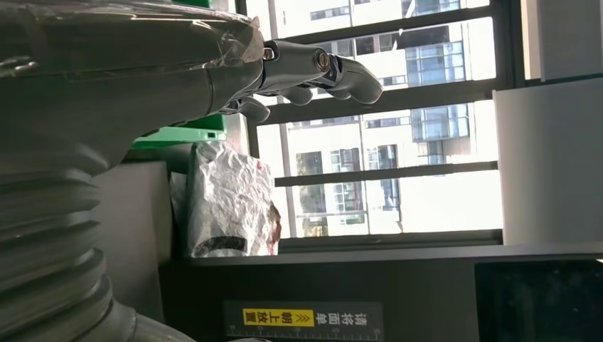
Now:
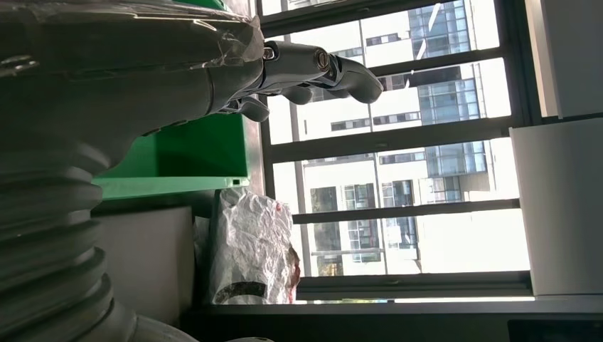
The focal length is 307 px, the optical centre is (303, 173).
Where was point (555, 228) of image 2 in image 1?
[530, 189]
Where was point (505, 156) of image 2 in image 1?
[487, 120]
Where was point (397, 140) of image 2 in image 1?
[382, 102]
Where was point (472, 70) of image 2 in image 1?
[460, 30]
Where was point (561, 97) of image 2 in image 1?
[545, 59]
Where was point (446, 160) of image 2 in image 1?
[431, 125]
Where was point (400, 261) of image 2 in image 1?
[383, 222]
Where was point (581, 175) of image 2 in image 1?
[557, 138]
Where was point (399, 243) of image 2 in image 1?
[382, 206]
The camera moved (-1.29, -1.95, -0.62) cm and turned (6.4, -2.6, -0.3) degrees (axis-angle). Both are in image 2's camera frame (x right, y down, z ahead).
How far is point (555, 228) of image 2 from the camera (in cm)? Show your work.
Same point in image 1: (530, 189)
Lens distortion: small
Corrected for the turn = (530, 189) rotated by (-6.4, 2.6, 0.3) degrees = (555, 226)
Shift in y = 226 − 228 = -2 px, too small to triangulate
Depth by eye ≈ 206.0 cm
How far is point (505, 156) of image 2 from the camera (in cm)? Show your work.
Same point in image 1: (487, 120)
Lens distortion: small
Corrected for the turn = (487, 120) rotated by (-6.4, 2.6, 0.3) degrees = (504, 155)
Shift in x = 504 − 505 = -1 px, too small to triangulate
Depth by eye ≈ 231.2 cm
